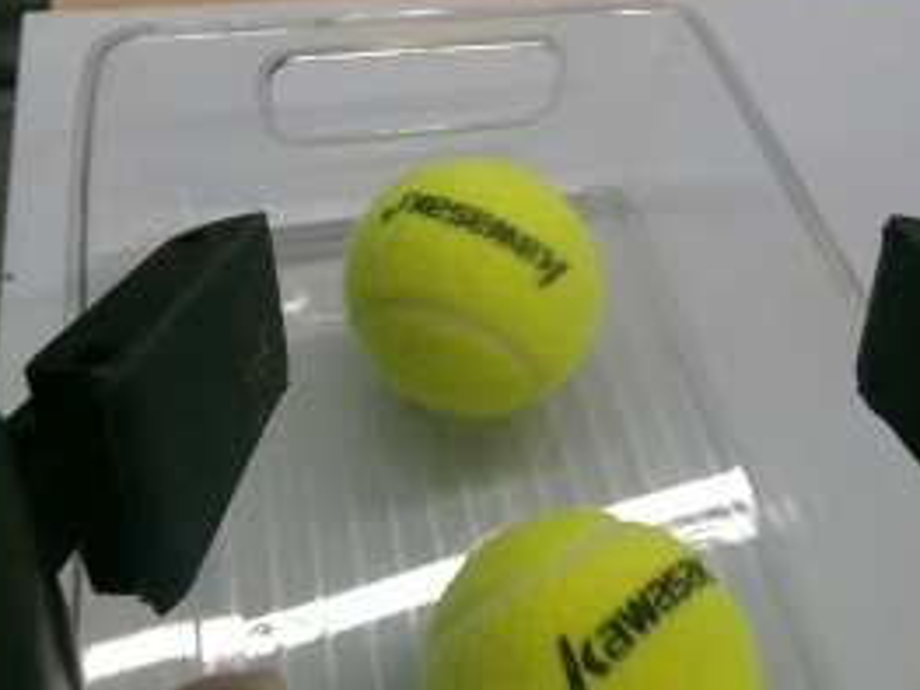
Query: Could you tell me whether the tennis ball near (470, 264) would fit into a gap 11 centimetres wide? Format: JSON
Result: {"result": true}
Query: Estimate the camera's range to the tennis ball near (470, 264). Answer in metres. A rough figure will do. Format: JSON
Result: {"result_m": 0.17}
